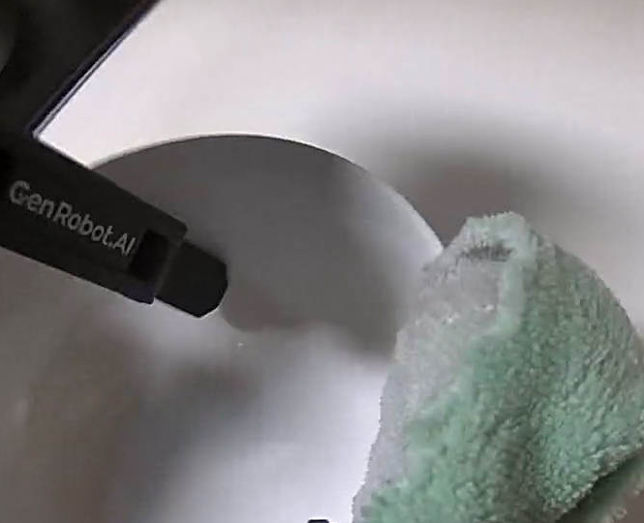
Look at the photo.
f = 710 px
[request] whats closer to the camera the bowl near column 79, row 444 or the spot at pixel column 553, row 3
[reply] bowl near column 79, row 444
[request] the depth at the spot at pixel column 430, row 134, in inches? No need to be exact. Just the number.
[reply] 13
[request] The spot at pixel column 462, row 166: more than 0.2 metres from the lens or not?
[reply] Yes.
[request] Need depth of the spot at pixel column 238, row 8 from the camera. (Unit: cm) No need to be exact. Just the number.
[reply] 43
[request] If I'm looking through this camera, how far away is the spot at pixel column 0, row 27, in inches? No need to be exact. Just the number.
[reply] 19
